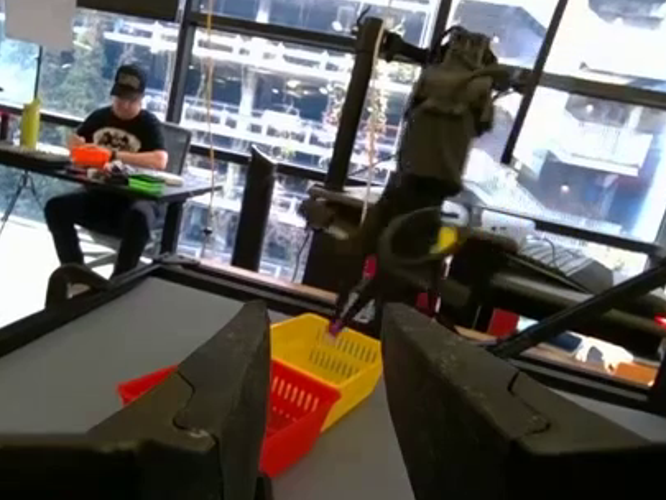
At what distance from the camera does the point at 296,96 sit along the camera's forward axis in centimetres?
296.6

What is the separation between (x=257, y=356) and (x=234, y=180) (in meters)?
2.943

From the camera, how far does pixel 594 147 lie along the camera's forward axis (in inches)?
121.14

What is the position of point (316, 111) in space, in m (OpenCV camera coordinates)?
(-0.100, -0.776, 2.976)

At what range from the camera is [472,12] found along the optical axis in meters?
2.885

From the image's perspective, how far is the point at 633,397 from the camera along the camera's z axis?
751 mm

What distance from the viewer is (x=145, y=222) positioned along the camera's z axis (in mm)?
2164

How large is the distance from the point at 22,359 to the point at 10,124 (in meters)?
2.338

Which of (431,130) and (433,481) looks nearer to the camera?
(433,481)

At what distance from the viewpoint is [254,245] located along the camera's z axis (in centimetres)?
235.2

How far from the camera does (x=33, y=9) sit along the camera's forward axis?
2.104 m

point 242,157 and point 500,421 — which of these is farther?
point 242,157

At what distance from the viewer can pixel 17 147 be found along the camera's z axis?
2.118m

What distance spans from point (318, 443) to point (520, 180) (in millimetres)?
2897

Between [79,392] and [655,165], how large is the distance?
3.322 m

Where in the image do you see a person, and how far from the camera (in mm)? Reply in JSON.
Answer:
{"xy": [127, 127], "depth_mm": 2532}

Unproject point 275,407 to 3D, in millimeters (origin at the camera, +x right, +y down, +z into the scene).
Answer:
(-53, 142, 480)

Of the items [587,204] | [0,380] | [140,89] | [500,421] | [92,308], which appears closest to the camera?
[500,421]
